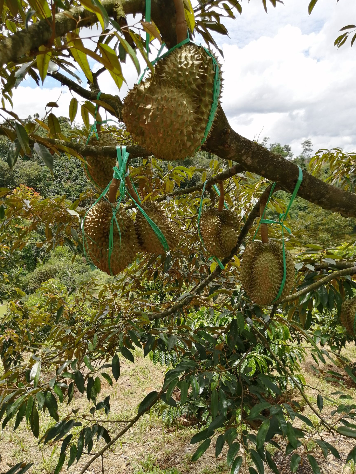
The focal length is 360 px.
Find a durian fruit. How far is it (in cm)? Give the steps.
Position in the image: (172, 104)
Endpoints: (150, 152), (198, 46)
Span in the image = sqrt((198 - 150)^2 + (152 - 46)^2) = 116 px
True span: about 28.4 cm
Depth = focal length * true span / span in the image = 360 * 28.4 / 116 = 88.1 cm
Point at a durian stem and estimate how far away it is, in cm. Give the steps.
Position in the image: (113, 188)
Endpoints: (111, 203), (117, 161)
Span in the image = sqrt((117 - 111)^2 + (203 - 161)^2) = 42 px
True span: about 13.0 cm
Depth = focal length * true span / span in the image = 360 * 13.0 / 42 = 111.4 cm
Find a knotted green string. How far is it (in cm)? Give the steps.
Position in the image: (281, 224)
Endpoints: (274, 302), (298, 166)
Span in the image = sqrt((298 - 274)^2 + (302 - 166)^2) = 138 px
True span: about 48.9 cm
Depth = focal length * true span / span in the image = 360 * 48.9 / 138 = 127.6 cm
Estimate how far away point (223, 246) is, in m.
1.484
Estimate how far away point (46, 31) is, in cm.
65.0
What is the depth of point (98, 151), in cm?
102.8
